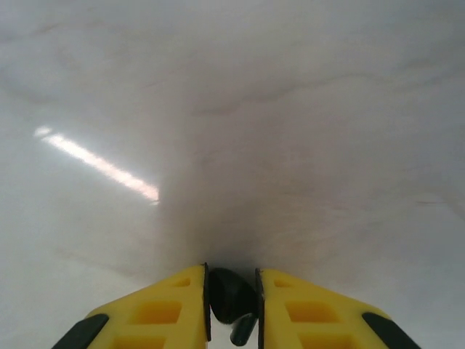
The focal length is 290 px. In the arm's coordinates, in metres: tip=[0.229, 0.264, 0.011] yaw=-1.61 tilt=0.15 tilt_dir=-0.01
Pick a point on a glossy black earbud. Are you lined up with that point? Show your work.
Glossy black earbud: at (229, 295)
Going straight down, the gripper lands at: (233, 283)
Offset right in the picture ≈ -0.001 m
Offset up in the picture ≈ 0.001 m
Picture right, in the arm's axes = (cos(yaw), sin(yaw)) = (cos(-1.61), sin(-1.61)) = (-0.039, -0.999)
Picture up, in the arm's axes = (-sin(yaw), cos(yaw)) = (0.999, -0.039)
Move = offset right * picture right + offset up * picture up = -0.001 * (-0.039, -0.999) + 0.001 * (0.999, -0.039) = (0.001, 0.001) m
New position = tip + move = (0.229, 0.264) + (0.001, 0.001) = (0.230, 0.265) m
Distance to move = sqrt(0.001^2 + 0.001^2) = 0.001 m
Lined up (within 0.02 m)? 0.001 < 0.02, so yes
